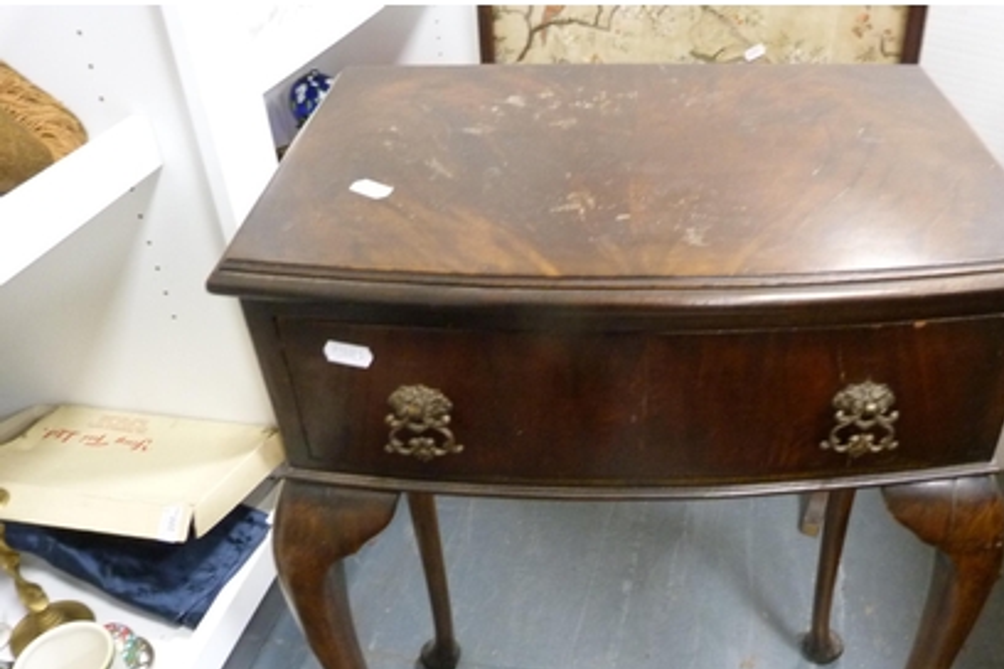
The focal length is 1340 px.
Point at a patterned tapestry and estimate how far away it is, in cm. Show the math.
Position in the image: (697, 30)
Edge pixels: (490, 30), (904, 30)
Apparent size = 904 - 490 = 414 px
Physical size: about 37.8 cm
Distance = focal length * physical size / apparent size = 1340 * 37.8 / 414 = 122.3 cm
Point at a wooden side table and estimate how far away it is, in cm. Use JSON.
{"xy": [638, 325], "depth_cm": 73.0}
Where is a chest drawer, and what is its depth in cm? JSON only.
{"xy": [643, 402], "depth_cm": 75.9}
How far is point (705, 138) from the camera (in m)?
0.841
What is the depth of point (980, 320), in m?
0.746
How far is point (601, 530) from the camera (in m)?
1.370
